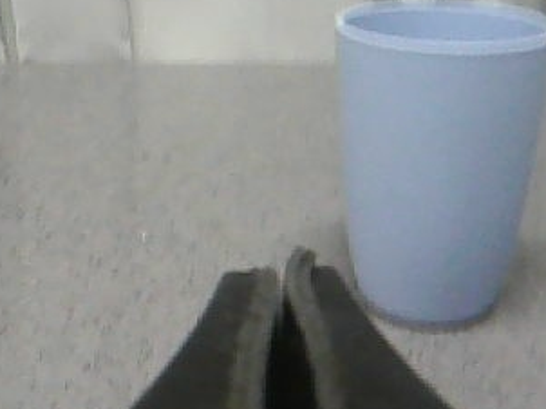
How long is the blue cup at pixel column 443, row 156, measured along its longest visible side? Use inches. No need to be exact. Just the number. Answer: 5
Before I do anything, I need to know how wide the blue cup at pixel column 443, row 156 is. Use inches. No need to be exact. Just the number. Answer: 3
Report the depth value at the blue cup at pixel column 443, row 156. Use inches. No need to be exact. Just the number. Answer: 12
